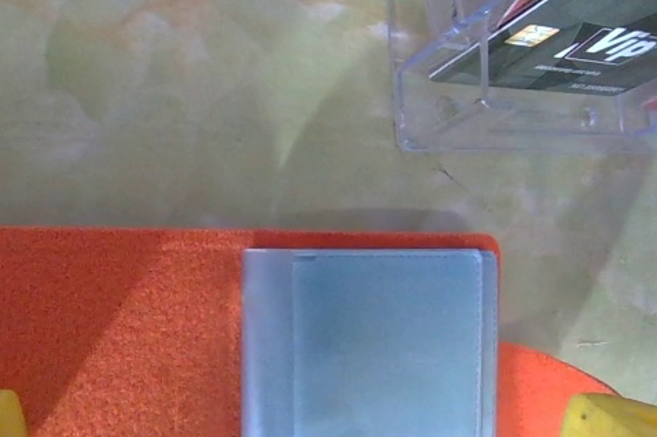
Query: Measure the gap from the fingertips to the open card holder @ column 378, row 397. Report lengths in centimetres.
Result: About 4.0 centimetres straight-line.
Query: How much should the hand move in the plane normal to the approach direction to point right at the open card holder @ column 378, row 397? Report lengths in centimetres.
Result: It's 2.1 centimetres right and 2.7 centimetres down in the gripper's frame.
